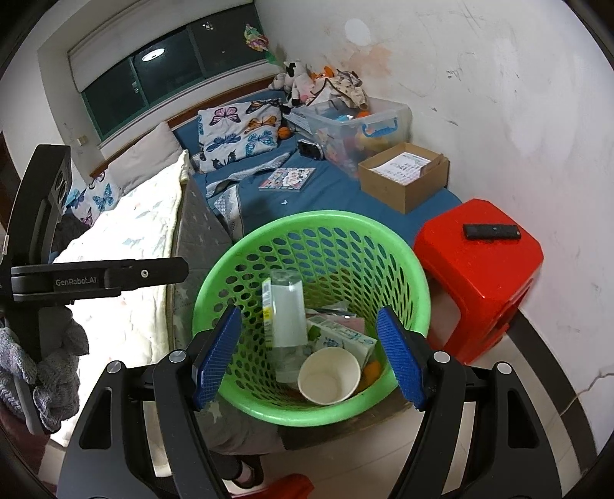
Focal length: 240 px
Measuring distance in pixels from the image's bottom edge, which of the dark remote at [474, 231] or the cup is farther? the dark remote
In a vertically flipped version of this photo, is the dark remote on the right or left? right
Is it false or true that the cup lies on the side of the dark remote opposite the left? false
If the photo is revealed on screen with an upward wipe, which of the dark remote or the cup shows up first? the cup
